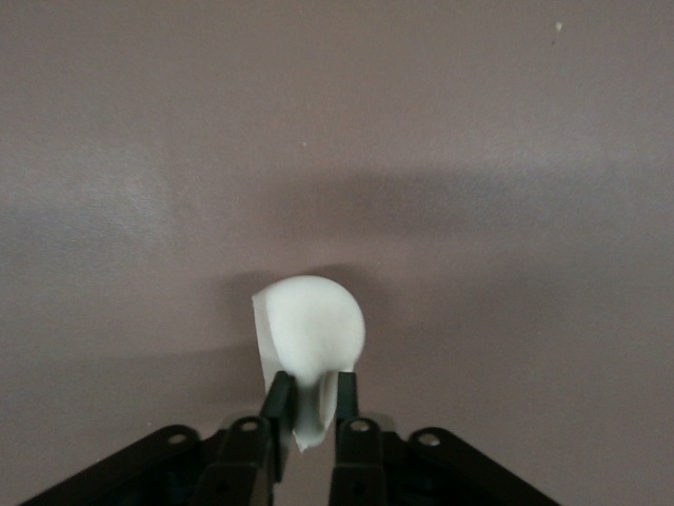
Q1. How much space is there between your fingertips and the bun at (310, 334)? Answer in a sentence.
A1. I'd put it at 0.032 meters.

